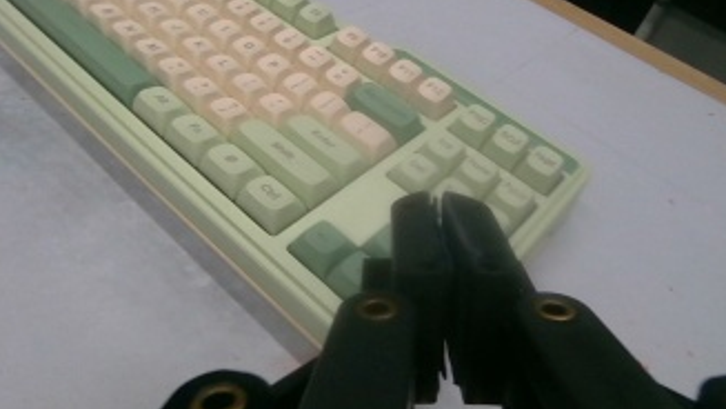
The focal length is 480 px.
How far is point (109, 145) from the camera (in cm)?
21.4
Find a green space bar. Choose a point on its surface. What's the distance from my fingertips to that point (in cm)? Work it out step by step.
Where the fingertips would meet: pixel (434, 248), depth ≈ 11.2 cm
Green space bar: pixel (121, 74), depth ≈ 21.4 cm
Forward = object depth - fingertip depth = 21.4 - 11.2 = 10.2 cm
Right of the fingertips ≈ -13.2 cm
Down from the fingertips ≈ -7.1 cm
Straight-line distance = sqrt(forward^2 + right^2 + down^2) = sqrt(10.2^2 + (-13.2)^2 + (-7.1)^2) = 18.1 cm
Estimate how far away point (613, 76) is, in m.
0.38
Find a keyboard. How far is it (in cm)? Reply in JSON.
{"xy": [280, 123], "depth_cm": 21.7}
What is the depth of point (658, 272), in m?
0.25
